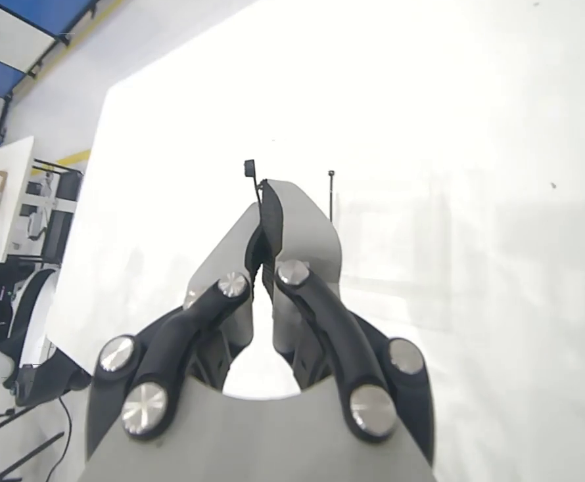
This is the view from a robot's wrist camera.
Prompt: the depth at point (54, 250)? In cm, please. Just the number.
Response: 216.1

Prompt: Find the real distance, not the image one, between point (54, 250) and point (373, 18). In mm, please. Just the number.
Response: 2702

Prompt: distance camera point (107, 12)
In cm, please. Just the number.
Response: 225.8

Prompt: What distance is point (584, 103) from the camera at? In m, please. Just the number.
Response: 0.197

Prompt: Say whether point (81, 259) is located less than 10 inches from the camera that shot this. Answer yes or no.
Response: no

